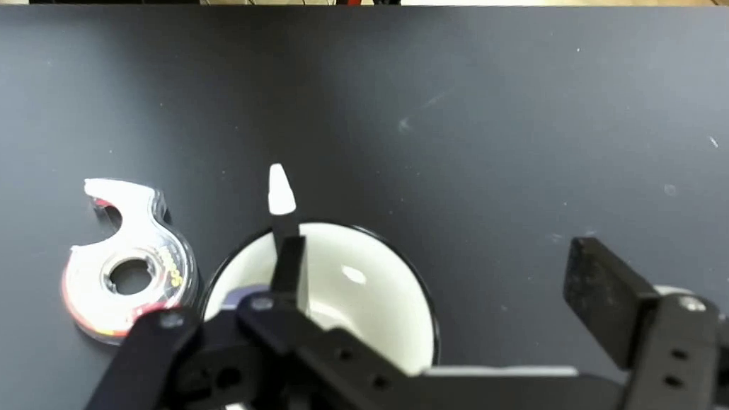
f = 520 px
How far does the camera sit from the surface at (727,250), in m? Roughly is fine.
about 0.39 metres
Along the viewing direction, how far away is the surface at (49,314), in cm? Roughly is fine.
about 26 centimetres
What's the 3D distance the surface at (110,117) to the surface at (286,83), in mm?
about 119 millimetres
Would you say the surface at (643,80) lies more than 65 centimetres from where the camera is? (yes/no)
no
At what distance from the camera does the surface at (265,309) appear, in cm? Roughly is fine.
about 11 centimetres
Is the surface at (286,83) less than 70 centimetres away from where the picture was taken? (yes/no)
yes
